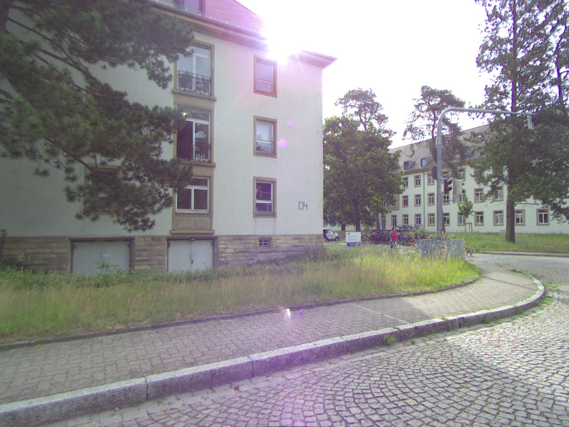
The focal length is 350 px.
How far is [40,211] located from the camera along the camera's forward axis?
606 inches

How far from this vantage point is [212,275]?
30.8ft

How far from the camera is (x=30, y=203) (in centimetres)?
1524

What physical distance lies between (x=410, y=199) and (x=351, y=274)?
6204cm

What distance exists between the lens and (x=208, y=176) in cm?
1906

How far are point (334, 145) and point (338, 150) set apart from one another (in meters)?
3.58

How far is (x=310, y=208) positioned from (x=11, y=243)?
15075 millimetres

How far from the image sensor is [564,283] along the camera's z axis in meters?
9.80

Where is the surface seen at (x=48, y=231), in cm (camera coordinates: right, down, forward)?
(-1030, 77, 1553)

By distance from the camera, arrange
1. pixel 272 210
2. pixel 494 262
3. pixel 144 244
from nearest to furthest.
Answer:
pixel 494 262 → pixel 144 244 → pixel 272 210

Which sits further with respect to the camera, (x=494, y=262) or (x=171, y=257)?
(x=171, y=257)

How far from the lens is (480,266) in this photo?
13048 millimetres

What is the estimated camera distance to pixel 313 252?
20.4 m

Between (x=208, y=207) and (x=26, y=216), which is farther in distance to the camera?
(x=208, y=207)

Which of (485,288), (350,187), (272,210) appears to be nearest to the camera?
(485,288)

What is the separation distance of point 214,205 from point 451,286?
13.6 meters

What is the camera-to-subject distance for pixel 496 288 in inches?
322

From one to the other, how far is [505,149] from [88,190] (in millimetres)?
25532

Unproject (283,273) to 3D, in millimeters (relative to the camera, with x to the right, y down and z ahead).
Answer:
(-24, 1515, 9178)

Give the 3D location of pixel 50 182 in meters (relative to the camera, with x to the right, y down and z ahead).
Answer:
(-10.26, -1.30, 15.59)

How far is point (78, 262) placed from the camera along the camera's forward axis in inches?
645

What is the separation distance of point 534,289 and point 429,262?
284cm

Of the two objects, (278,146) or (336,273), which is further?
(278,146)
